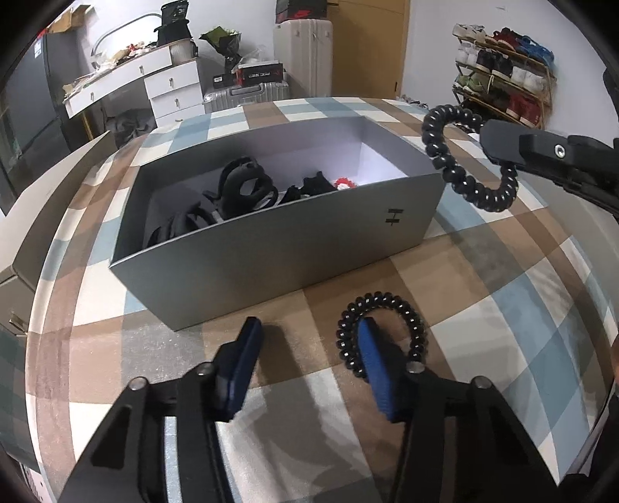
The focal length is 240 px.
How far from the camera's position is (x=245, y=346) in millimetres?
92

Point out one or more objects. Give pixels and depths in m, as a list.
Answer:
- grey box [271, 248]: 0.105 m
- checkered cloth [503, 310]: 0.130 m

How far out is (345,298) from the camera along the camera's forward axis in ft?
0.455

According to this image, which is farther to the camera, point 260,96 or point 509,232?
point 260,96

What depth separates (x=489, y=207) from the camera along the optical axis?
7.0 centimetres

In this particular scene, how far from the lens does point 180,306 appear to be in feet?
0.357

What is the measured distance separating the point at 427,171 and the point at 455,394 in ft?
0.418

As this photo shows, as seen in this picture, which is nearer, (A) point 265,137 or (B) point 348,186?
(A) point 265,137

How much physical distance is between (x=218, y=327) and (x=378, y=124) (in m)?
0.184

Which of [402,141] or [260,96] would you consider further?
[260,96]

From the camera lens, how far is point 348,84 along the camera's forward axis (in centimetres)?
163.7

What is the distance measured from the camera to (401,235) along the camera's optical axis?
143 mm

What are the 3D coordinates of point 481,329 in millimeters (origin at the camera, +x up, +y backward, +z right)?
(-42, -123, 113)

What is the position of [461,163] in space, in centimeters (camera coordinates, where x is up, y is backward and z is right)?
(14.3, -26.3, 21.3)

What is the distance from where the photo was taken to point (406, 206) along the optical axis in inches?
4.82

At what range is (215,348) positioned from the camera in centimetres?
11.9

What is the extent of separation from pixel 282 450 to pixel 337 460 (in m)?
0.026

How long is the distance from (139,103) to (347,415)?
2.132m
